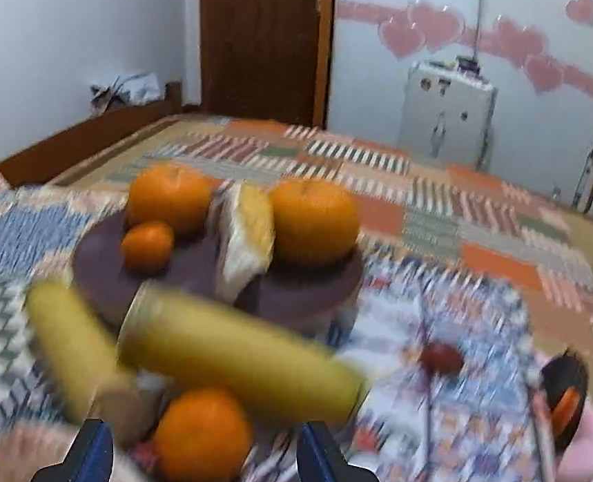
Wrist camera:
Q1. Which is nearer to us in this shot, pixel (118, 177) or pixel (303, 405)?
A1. Pixel (303, 405)

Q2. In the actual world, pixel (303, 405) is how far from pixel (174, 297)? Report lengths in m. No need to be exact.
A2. 0.07 m

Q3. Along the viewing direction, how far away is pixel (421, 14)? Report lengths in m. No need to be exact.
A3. 1.79 m

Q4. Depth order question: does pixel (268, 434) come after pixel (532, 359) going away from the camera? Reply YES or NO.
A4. NO

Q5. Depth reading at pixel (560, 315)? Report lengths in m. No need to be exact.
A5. 0.66 m

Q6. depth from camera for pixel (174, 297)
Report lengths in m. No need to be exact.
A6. 0.17 m

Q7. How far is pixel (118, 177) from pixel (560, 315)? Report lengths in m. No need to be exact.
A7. 0.95 m

